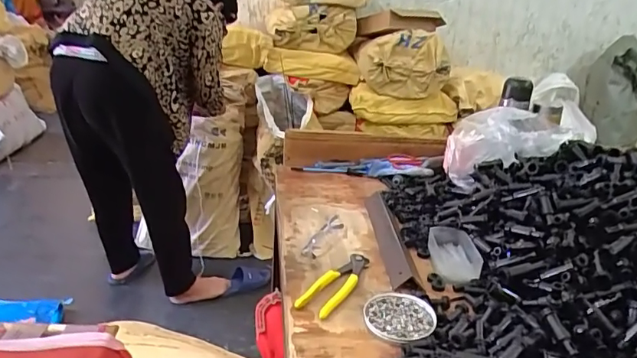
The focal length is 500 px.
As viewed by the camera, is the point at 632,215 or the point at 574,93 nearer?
the point at 632,215

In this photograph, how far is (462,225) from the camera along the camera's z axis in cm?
82.1

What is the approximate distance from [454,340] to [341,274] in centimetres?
19.7

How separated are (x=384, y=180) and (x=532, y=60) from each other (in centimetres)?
187.3

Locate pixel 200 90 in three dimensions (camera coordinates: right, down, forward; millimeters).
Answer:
(-397, -297, 1677)

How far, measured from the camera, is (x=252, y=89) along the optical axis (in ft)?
6.764

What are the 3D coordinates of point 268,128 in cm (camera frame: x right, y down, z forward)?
(-19.0, -19.3, 189.9)

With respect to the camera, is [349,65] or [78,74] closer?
[78,74]

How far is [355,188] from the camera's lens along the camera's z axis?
105.0 cm

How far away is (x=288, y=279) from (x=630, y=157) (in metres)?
0.577

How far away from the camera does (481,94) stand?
2.074m

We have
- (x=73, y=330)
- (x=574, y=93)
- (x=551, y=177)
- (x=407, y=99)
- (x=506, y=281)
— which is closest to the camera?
(x=506, y=281)

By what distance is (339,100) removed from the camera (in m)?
2.284

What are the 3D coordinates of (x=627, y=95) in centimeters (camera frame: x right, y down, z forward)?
(141.2, -38.3, 228.6)

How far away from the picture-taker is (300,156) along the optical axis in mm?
1166

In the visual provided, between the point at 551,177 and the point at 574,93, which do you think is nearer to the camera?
the point at 551,177

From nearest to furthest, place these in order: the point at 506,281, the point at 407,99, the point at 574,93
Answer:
the point at 506,281 < the point at 407,99 < the point at 574,93

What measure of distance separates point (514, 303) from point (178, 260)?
1.289 m

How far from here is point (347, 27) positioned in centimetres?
209.5

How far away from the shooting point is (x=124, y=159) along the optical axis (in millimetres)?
1608

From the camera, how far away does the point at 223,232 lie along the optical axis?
2051mm

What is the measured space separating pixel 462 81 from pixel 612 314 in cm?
155.1

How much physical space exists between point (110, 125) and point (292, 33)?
0.827m
